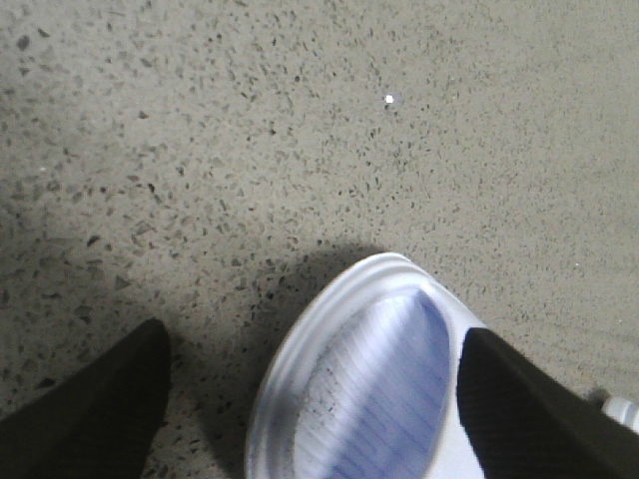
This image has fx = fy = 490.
The distance between the lens and the slipper at pixel column 369, row 390 is 165 mm.
The spot at pixel column 333, row 70 sits 174 mm from the camera.
The z-distance from the camera to the spot at pixel column 599, row 69 is 339 mm.
Relative to the camera, the spot at pixel column 200, row 89 sits at a depth of 139 mm.
